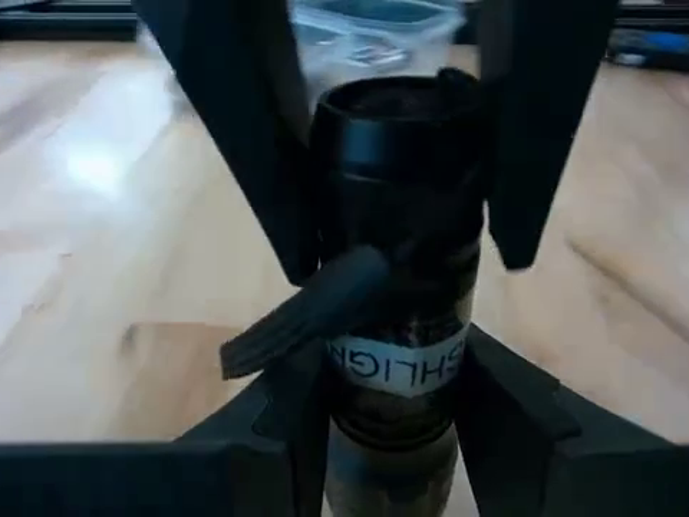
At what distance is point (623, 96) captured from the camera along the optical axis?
321 mm

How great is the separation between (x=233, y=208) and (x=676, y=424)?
0.639ft

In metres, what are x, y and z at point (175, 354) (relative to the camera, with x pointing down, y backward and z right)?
(0.034, -0.164, -0.060)

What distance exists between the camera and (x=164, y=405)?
0.488 ft

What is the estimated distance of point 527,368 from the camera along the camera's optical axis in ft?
0.264

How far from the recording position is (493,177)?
6.2 cm

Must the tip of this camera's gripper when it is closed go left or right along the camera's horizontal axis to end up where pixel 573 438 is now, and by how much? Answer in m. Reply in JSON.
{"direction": "right", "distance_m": 0.018}

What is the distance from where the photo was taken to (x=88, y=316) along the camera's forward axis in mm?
177

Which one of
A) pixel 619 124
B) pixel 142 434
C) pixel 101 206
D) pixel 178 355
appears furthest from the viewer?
pixel 619 124

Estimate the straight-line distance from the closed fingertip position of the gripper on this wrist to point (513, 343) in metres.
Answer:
0.076

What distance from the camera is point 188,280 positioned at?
0.192 m

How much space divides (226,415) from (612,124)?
0.310m

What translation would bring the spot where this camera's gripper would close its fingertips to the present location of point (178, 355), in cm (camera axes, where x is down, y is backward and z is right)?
(1.4, -5.4, -6.9)

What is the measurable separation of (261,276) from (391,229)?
0.446 feet

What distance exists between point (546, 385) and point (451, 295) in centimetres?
2.2

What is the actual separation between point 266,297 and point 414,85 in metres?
0.127

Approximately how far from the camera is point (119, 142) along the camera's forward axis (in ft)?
0.921

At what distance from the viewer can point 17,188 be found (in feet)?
0.802

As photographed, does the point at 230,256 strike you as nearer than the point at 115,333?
No

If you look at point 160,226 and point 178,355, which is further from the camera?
point 160,226

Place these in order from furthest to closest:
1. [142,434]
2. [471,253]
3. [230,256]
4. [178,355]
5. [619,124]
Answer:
[619,124], [230,256], [178,355], [142,434], [471,253]

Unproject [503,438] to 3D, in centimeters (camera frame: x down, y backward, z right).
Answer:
(2.7, -6.9, 2.4)

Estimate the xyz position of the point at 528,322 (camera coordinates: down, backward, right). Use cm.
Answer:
(2.4, -17.3, 6.9)

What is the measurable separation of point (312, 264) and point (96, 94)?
13.10 inches

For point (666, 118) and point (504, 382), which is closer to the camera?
point (504, 382)

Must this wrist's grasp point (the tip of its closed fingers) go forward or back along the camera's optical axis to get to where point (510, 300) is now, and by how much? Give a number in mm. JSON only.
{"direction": "forward", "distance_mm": 72}

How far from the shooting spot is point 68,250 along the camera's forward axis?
0.207 meters
